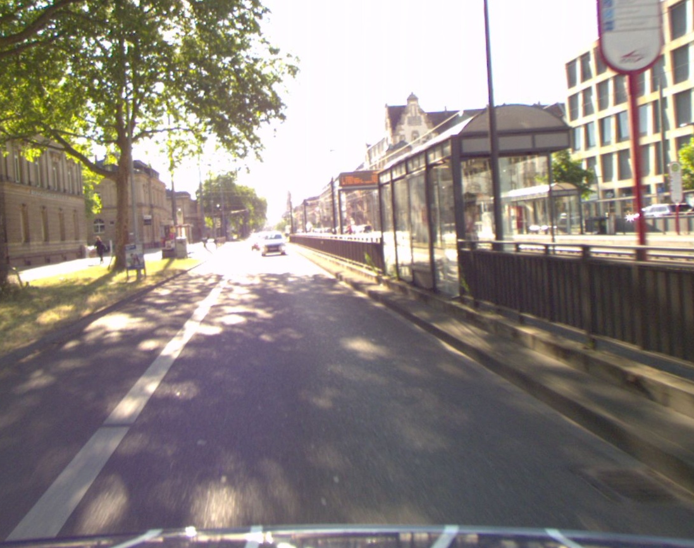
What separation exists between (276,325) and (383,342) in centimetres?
228

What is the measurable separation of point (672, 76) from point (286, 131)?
4307cm

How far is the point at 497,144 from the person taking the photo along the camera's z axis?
9030 millimetres

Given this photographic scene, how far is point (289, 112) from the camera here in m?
24.0

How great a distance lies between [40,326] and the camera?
963 centimetres

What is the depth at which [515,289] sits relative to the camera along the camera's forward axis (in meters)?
7.15

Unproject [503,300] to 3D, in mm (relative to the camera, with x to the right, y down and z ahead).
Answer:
(1847, 302, 7603)

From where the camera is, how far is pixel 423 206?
421 inches

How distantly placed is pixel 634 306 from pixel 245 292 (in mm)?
11626

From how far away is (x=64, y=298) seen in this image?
1371 centimetres

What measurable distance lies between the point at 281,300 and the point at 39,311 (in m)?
5.49

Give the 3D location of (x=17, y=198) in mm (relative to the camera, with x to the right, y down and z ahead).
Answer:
(-20749, -4678, 32886)

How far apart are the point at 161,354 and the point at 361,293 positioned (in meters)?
7.07

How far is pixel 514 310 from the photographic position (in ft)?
23.7

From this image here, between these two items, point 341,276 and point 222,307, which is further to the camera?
point 341,276

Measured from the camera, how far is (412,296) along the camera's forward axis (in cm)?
1134

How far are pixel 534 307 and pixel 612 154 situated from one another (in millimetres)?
62775

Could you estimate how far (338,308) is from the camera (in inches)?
473

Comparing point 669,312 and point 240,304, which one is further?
point 240,304

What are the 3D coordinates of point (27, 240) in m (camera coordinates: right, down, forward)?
(-21.08, -2.18, 34.71)

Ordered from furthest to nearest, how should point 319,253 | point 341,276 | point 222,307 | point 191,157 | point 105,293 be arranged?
point 191,157
point 319,253
point 341,276
point 105,293
point 222,307

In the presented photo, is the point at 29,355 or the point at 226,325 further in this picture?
the point at 226,325

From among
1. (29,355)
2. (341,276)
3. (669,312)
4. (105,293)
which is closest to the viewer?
(669,312)
